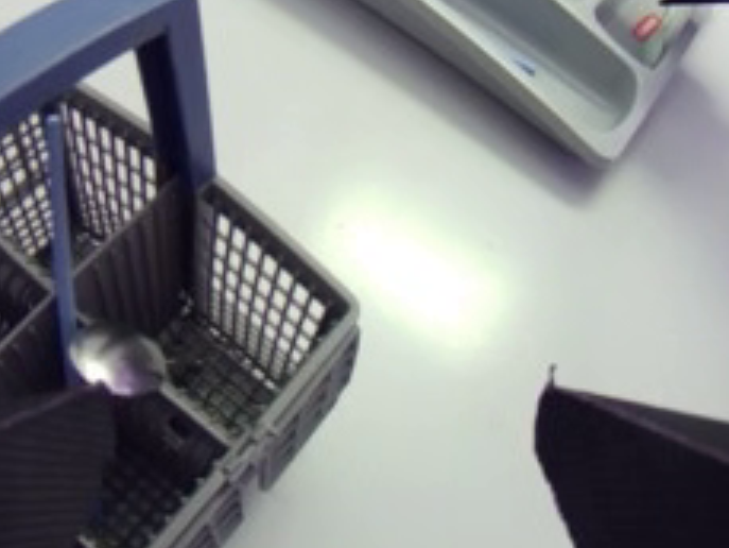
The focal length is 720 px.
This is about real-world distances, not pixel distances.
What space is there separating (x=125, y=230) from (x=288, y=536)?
158 millimetres

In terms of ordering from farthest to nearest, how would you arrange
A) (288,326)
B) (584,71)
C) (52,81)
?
1. (584,71)
2. (288,326)
3. (52,81)

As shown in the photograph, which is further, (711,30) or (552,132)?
(711,30)

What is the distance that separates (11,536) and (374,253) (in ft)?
0.986

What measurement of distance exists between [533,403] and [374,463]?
8.8cm

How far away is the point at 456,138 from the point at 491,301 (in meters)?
0.103

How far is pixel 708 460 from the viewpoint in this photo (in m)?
0.069

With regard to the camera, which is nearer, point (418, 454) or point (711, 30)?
point (418, 454)

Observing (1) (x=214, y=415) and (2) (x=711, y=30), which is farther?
(2) (x=711, y=30)

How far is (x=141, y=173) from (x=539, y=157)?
0.830 feet

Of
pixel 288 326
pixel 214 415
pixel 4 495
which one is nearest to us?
pixel 4 495

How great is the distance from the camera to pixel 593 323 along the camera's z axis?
1.240 feet

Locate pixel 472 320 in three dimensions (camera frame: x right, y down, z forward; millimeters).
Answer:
(55, 24, 364)

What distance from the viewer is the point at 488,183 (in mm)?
403

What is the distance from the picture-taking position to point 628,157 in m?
0.438

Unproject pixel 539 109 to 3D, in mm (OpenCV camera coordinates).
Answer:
(100, -92, 393)

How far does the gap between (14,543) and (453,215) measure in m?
0.332

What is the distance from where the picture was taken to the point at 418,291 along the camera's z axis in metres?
0.364

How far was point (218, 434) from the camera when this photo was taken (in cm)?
20.0

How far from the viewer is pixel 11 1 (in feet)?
1.292

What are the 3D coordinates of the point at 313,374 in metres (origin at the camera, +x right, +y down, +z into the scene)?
(-0.015, 0.029, 0.209)

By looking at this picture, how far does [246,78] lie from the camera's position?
40.1 cm

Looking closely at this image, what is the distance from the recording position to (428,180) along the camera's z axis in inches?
15.57
